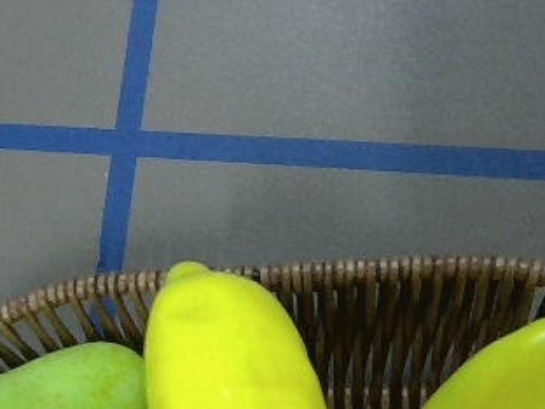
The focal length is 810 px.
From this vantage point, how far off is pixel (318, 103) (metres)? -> about 0.291 metres
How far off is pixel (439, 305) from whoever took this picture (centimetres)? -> about 23.8 centimetres
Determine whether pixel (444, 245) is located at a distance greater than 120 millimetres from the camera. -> yes
